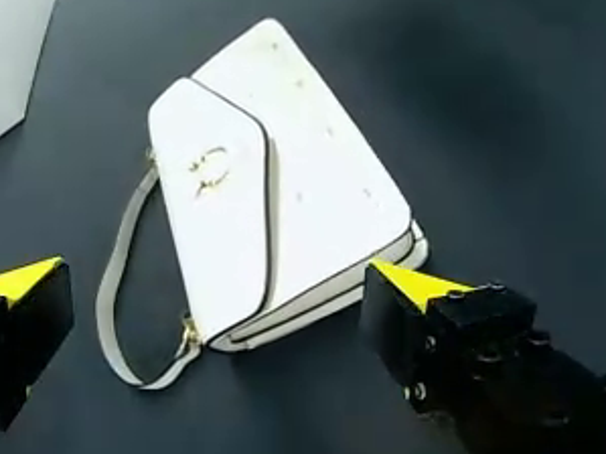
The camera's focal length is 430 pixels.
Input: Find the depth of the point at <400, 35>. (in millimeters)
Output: About 323 millimeters from the camera.
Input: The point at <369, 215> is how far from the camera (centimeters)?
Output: Close to 21.3 centimeters.
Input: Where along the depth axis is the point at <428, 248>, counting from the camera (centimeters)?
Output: Roughly 25.6 centimeters from the viewpoint.
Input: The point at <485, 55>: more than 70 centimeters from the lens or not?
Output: No
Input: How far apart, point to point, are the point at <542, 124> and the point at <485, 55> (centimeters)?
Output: They're about 7.3 centimeters apart.
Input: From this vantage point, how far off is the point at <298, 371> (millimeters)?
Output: Approximately 257 millimeters.
